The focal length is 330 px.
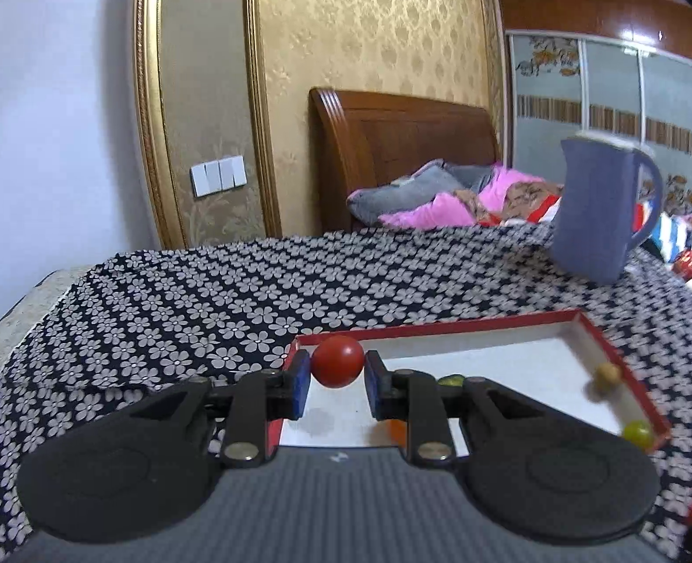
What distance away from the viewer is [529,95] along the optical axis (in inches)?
103.66

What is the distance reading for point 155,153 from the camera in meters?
0.71

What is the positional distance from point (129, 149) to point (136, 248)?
0.30 meters

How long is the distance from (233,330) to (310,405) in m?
0.15

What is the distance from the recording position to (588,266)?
0.43 m

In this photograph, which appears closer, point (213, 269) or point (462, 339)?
point (462, 339)

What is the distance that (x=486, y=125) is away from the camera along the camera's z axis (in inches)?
83.27

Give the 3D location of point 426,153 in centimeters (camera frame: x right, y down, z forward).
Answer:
(40.9, -64.5, 154.5)

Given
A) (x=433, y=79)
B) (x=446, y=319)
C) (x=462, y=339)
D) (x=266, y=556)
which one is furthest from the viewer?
(x=433, y=79)

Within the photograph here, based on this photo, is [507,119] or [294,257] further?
[507,119]

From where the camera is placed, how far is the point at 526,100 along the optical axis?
2.68 m

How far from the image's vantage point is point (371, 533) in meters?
0.04

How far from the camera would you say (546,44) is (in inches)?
87.30

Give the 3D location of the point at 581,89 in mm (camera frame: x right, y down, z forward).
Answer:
(2352, -1878, 2199)

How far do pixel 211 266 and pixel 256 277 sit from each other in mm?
103

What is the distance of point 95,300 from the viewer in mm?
439

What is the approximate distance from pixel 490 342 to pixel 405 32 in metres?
1.72

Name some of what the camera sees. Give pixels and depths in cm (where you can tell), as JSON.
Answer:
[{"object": "blue kettle", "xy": [600, 212], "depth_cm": 39.3}, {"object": "red tomato", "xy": [337, 361], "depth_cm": 13.8}, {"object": "red tray", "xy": [631, 389]}, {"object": "tan fruit", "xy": [608, 373], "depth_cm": 22.9}, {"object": "green tomato", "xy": [638, 433]}, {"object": "flowered tabletop", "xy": [195, 305], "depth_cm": 42.6}]
